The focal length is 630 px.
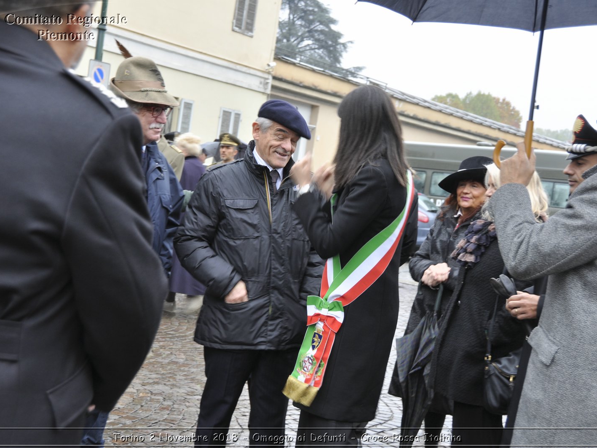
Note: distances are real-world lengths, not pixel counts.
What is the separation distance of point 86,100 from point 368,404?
1.92 m

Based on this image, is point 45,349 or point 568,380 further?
point 568,380

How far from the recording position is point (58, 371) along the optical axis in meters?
1.46

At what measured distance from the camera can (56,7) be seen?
55.8 inches

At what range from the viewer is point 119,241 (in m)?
1.45

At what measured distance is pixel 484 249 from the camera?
3440 millimetres

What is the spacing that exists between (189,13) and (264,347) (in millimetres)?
15394

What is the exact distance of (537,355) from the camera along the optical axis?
2.35m

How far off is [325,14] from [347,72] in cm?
485

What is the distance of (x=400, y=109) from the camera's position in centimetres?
2709

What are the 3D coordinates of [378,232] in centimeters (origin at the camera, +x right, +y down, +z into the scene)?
(36, 4, 280)

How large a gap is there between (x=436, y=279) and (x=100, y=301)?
2.72 m

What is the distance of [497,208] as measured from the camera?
2467mm

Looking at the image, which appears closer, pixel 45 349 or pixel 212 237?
pixel 45 349

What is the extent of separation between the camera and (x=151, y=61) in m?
3.61

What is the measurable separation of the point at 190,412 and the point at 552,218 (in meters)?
3.11

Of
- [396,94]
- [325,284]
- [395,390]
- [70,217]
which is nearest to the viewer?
[70,217]

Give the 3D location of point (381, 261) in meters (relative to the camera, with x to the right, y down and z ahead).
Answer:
(0.37, 0.17, 2.80)

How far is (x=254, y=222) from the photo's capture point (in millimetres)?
3233

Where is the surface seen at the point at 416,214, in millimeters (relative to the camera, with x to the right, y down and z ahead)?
(592, -47, 3163)

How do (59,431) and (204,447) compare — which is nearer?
(59,431)

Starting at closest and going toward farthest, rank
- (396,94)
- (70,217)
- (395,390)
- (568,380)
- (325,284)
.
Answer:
(70,217) < (568,380) < (325,284) < (395,390) < (396,94)

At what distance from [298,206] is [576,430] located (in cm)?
140
